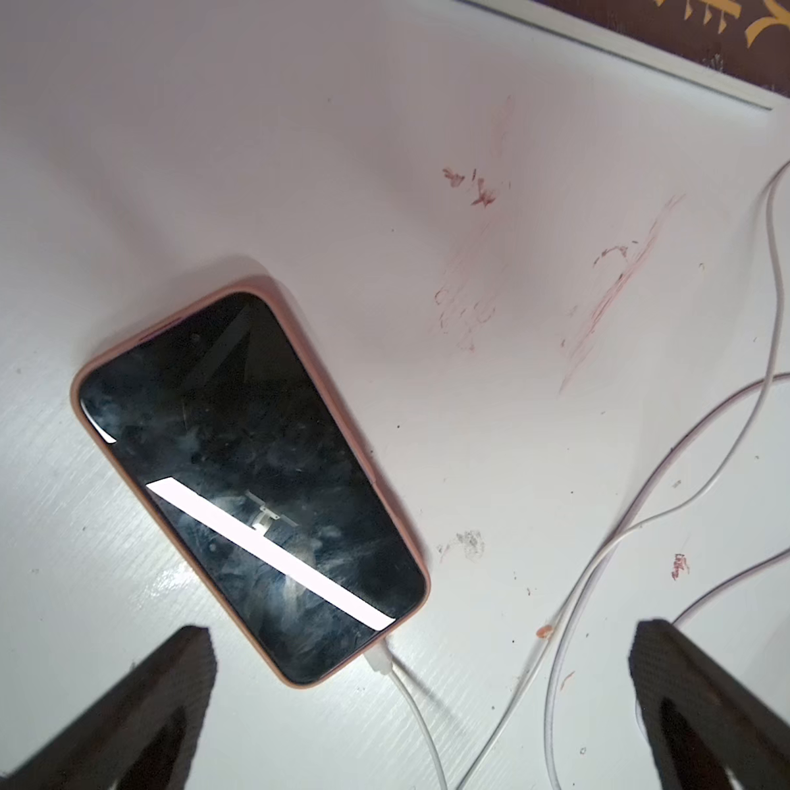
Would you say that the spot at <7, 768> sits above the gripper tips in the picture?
No.
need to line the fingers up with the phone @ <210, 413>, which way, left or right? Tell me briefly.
My answer: left.
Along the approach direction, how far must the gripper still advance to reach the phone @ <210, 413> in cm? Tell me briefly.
Around 7.9 cm to go.
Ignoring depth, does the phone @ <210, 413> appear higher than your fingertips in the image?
Yes.
